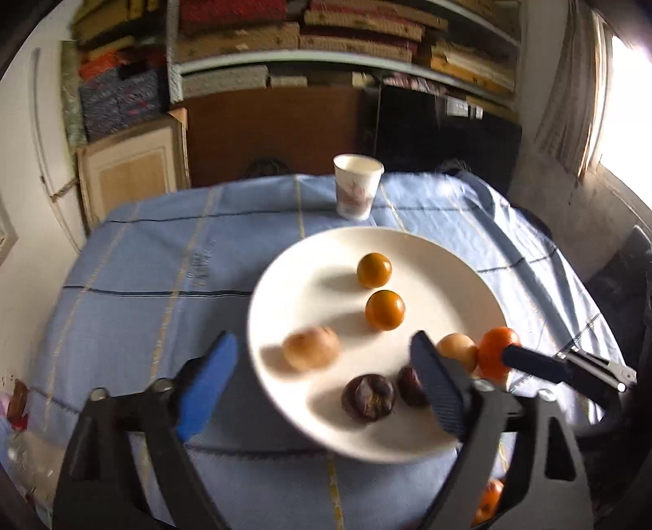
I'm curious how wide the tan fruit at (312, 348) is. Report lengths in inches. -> 1.7 inches
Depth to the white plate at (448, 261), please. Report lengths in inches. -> 11.0 inches
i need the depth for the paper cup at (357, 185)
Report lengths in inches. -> 13.1 inches
